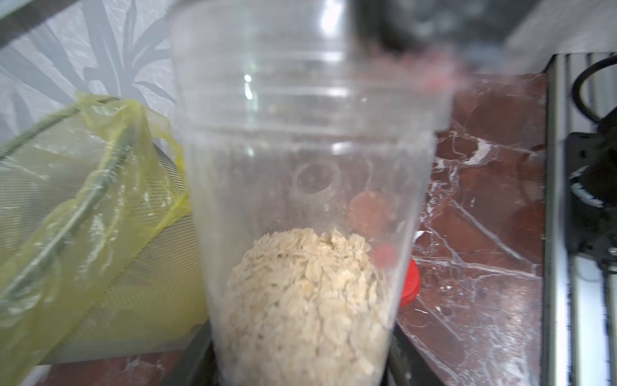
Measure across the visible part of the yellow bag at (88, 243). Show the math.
Physical size ≈ 27.4 cm
Opposite edges: (68, 108), (105, 356)
Apparent size = √((105 - 68)² + (356 - 108)²) = 251 px
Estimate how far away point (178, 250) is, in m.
0.238
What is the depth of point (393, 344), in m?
0.075
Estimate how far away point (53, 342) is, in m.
0.154
